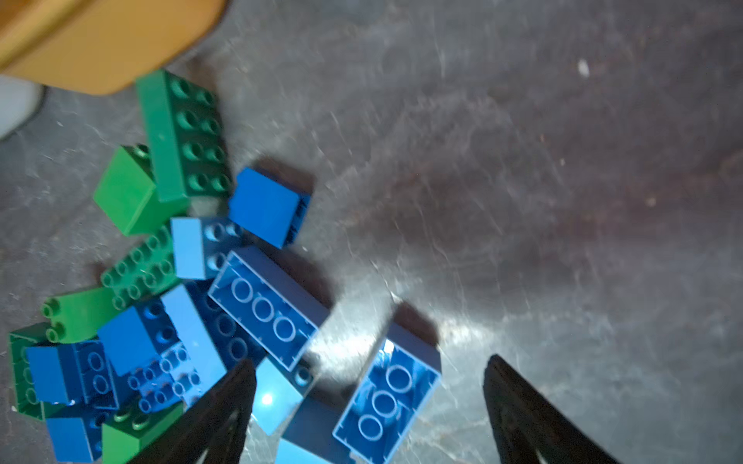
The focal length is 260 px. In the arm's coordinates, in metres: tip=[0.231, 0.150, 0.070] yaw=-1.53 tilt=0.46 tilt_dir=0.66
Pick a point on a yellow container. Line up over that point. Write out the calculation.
Yellow container: at (83, 45)
Where the gripper would land: (393, 306)
Offset right in the picture ≈ -0.148 m
Offset up in the picture ≈ 0.130 m
Picture right, in the arm's axes = (cos(yaw), sin(yaw)) = (cos(-1.53), sin(-1.53)) = (0.041, -0.999)
Picture up, in the arm's axes = (-sin(yaw), cos(yaw)) = (0.999, 0.041)
Move = offset right × picture right + offset up × picture up = -0.148 × (0.041, -0.999) + 0.130 × (0.999, 0.041) = (0.124, 0.153) m
Goal = tip + move = (0.231, 0.150) + (0.124, 0.153) = (0.355, 0.303) m
Length of the move = √(0.124² + 0.153²) = 0.197 m
Lined up already (within 0.02 m)? 0.197 ≥ 0.02, so no
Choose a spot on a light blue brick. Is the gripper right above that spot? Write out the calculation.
Light blue brick: at (205, 239)
Where the gripper would land: (393, 306)
Offset right in the picture ≈ -0.101 m
Offset up in the picture ≈ 0.038 m
Picture right, in the arm's axes = (cos(yaw), sin(yaw)) = (cos(-1.53), sin(-1.53)) = (0.041, -0.999)
Picture up, in the arm's axes = (-sin(yaw), cos(yaw)) = (0.999, 0.041)
Move = offset right × picture right + offset up × picture up = -0.101 × (0.041, -0.999) + 0.038 × (0.999, 0.041) = (0.034, 0.102) m
Goal = tip + move = (0.231, 0.150) + (0.034, 0.102) = (0.265, 0.252) m
Length of the move = √(0.034² + 0.102²) = 0.108 m
Lined up (within 0.02 m)? 0.108 ≥ 0.02, so no
